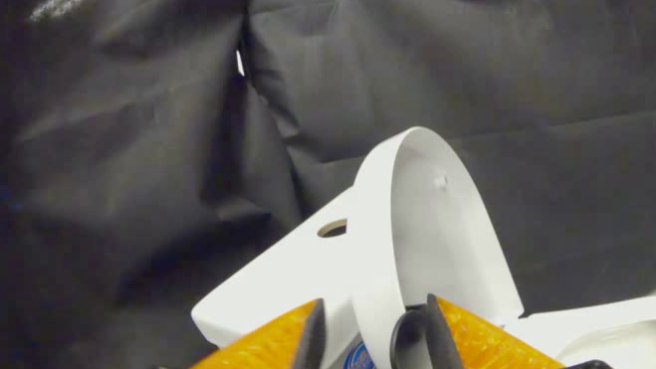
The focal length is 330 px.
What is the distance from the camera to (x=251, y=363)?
90 mm

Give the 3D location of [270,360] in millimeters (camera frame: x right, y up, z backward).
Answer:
(-22, -66, -92)

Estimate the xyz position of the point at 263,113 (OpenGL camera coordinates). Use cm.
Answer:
(-11.9, 14.3, -56.7)

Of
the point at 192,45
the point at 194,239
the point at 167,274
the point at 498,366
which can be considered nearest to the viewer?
the point at 498,366

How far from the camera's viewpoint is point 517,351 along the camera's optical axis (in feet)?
0.266

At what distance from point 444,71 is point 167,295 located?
1.928ft

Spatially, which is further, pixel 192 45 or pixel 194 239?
pixel 192 45

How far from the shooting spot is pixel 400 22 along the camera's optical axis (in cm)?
53.0

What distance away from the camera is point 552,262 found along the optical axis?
0.597 metres

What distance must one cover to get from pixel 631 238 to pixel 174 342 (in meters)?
0.922

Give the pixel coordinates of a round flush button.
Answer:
[331, 228]

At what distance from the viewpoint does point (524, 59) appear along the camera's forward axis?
1.604 feet

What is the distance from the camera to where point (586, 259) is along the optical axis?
572 mm

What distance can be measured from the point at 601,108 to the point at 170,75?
76.4 centimetres

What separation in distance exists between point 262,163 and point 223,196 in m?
0.125

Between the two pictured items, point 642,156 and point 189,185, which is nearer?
point 189,185

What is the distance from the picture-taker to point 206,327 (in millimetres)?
197

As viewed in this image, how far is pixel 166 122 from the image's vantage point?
0.364 metres
